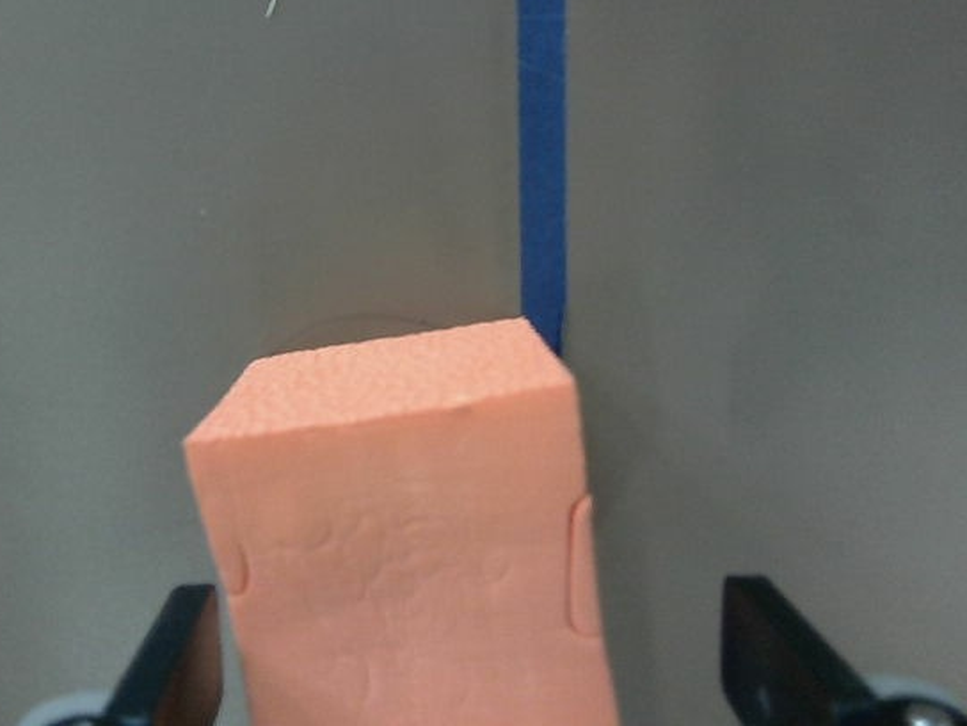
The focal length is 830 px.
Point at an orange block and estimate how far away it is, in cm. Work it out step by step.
Position in the image: (390, 486)
Edges: (218, 565), (588, 519)
Size in pixels = sqrt((588 - 218)**2 + (565 - 519)**2) = 373 px
Actual size ~ 5.7 cm
Depth = focal length * actual size / size in pixels = 830 * 5.7 / 373 = 12.7 cm
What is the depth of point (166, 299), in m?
0.179
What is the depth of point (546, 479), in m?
0.123
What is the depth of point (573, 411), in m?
0.124
